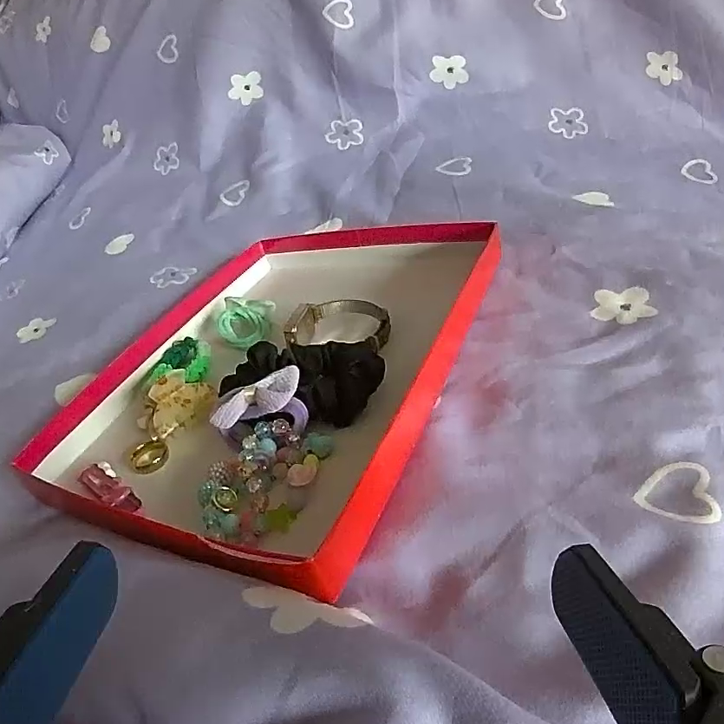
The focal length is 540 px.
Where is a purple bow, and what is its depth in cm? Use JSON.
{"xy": [277, 387], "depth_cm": 24.9}
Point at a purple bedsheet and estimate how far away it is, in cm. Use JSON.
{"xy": [8, 164], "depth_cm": 62.2}
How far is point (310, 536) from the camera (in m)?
0.204
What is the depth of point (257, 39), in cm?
52.5
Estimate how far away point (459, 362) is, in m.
0.277
